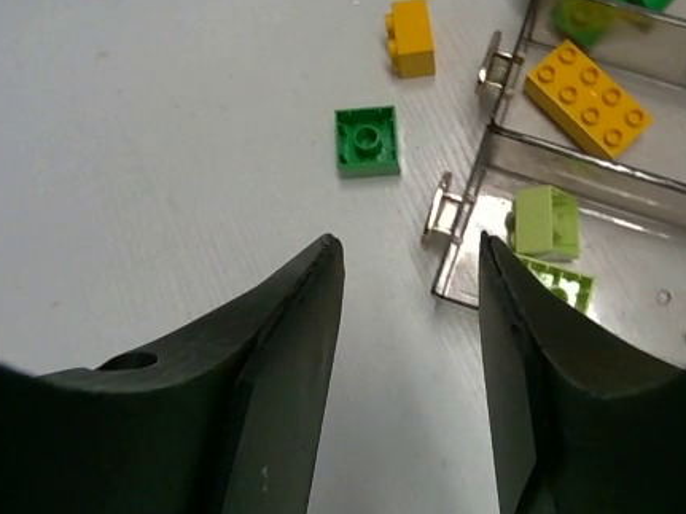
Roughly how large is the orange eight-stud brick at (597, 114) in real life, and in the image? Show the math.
Physical size ≈ 6.4 cm
Edge pixels: (543, 60), (630, 147)
Size in the image = √((630 - 543)² + (147 - 60)²) = 123 px
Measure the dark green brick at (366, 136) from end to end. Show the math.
Physical size ≈ 3.7 cm
Edge pixels: (364, 107), (369, 177)
Size in the image = √((369 - 364)² + (177 - 107)²) = 70 px
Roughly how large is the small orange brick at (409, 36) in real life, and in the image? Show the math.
Physical size ≈ 4.2 cm
Edge pixels: (405, 0), (414, 78)
Size in the image = √((414 - 405)² + (78 - 0)²) = 79 px
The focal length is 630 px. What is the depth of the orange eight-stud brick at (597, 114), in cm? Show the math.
Depth = focal length · physical size / size in the image = 630 · 6.4 / 123 = 32.8 cm
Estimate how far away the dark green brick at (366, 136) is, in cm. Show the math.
Depth = focal length · physical size / size in the image = 630 · 3.7 / 70 = 33.3 cm
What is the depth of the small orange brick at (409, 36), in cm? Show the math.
Depth = focal length · physical size / size in the image = 630 · 4.2 / 79 = 33.5 cm
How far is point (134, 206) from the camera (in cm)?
34.1
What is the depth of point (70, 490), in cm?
4.5
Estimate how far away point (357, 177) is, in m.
0.339
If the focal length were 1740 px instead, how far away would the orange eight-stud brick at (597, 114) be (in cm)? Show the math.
Depth = focal length · physical size / size in the image = 1740 · 6.4 / 123 = 90.5 cm
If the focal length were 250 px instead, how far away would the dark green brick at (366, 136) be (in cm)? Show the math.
Depth = focal length · physical size / size in the image = 250 · 3.7 / 70 = 13.2 cm
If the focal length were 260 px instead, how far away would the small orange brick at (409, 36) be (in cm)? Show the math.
Depth = focal length · physical size / size in the image = 260 · 4.2 / 79 = 13.8 cm
